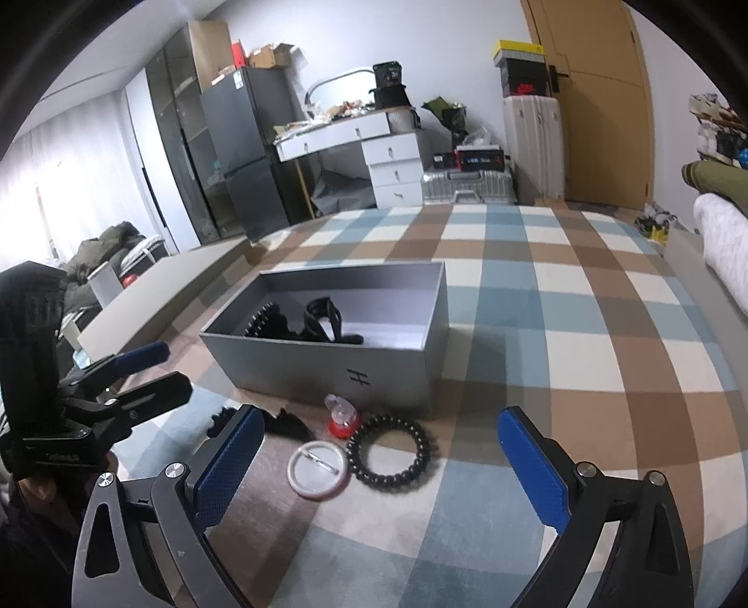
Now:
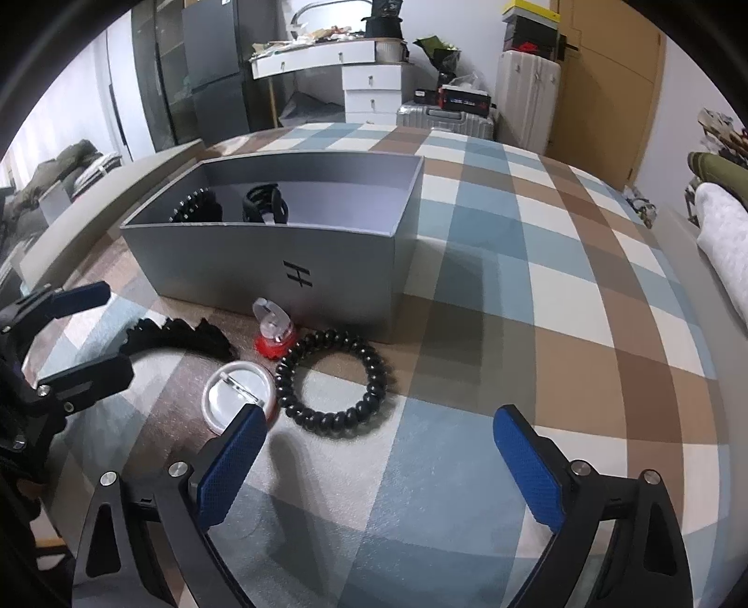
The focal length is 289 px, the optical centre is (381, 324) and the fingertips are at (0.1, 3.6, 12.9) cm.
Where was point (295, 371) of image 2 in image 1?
[361, 446]
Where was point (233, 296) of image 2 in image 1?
[306, 392]
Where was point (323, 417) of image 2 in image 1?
[384, 478]
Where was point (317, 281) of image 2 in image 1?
[373, 381]
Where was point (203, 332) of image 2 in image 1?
[283, 419]
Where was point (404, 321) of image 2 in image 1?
[442, 400]
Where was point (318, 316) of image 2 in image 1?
[376, 404]
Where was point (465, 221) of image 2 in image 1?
[489, 302]
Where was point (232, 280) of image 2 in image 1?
[305, 381]
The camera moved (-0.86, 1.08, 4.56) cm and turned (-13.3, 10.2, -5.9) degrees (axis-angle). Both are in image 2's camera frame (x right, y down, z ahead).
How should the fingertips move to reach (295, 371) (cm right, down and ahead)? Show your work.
Same point in image 1: (361, 446)
Lens distortion: small
Corrected for the turn = (361, 446) rotated by (13.3, -10.2, 5.9) degrees = (302, 370)
Disparity in x = 302 - 295 = 7 px, too small to triangulate
Estimated depth ≈ 13.7 cm
Right of the camera ≈ -4.3 cm
Down from the camera ≈ 2.3 cm
From the fingertips = (right, down, depth) - fingertips = (-4.3, 2.3, 13.7) - (0.1, 3.6, 12.9) = (-4.4, -1.3, 0.8) cm
Would the fingertips close on that exact spot? maybe
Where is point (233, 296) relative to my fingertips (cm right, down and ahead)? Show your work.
Same point in image 1: (306, 392)
Lens distortion: too large to triangulate
Estimated depth ≈ 14.6 cm
Right of the camera ≈ -8.3 cm
Down from the camera ≈ -1.6 cm
From the fingertips = (right, down, depth) - fingertips = (-8.3, -1.6, 14.6) - (0.1, 3.6, 12.9) = (-8.4, -5.2, 1.7) cm
Would the fingertips close on that exact spot? no
